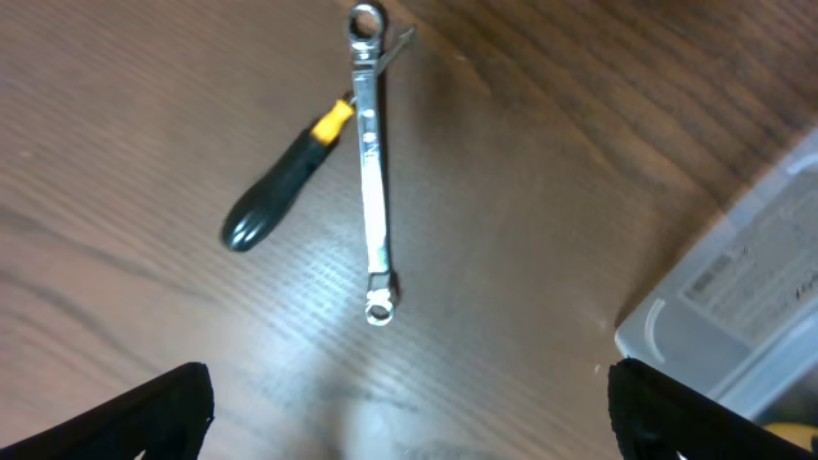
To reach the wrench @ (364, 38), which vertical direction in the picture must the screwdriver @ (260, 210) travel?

Up

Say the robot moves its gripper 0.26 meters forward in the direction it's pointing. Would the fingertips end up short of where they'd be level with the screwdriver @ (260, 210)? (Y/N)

N

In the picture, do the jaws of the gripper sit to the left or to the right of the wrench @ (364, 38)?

Right

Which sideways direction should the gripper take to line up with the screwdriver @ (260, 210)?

Left

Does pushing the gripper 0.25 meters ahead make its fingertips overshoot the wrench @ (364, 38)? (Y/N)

Y

